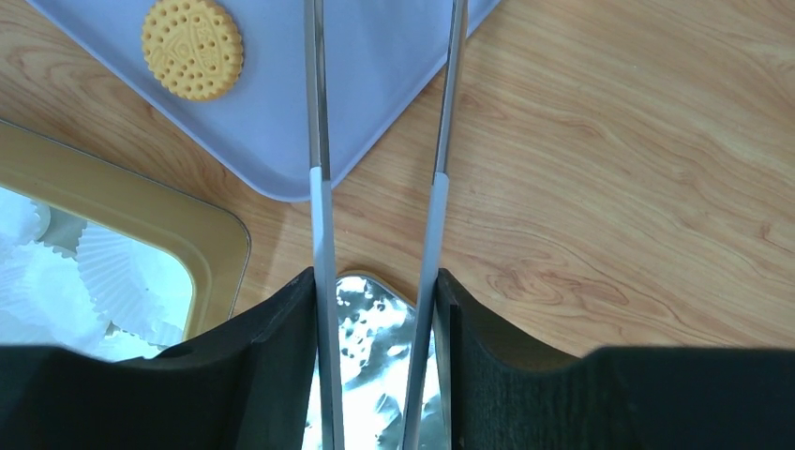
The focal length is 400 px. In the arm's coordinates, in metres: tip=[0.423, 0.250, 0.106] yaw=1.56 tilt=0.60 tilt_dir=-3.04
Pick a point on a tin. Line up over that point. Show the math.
Tin: pixel (142, 197)
Where the gripper would land: (394, 220)
Error right in the picture: about -0.126 m
Error up in the picture: about 0.016 m
Picture right, in the arm's axes = (cos(yaw), sin(yaw)) = (cos(1.56), sin(1.56)) = (0.011, 1.000)
Picture up, in the arm's axes = (-sin(yaw), cos(yaw)) = (-1.000, 0.011)
Move = error right * picture right + error up * picture up = -0.126 * (0.011, 1.000) + 0.016 * (-1.000, 0.011) = (-0.017, -0.126) m
Target = tip + move = (0.423, 0.250) + (-0.017, -0.126) = (0.406, 0.124) m
Length of the move = sqrt((-0.017)^2 + (-0.126)^2) = 0.127 m
Lined up before moving (within 0.02 m)? 0.127 >= 0.02, so no
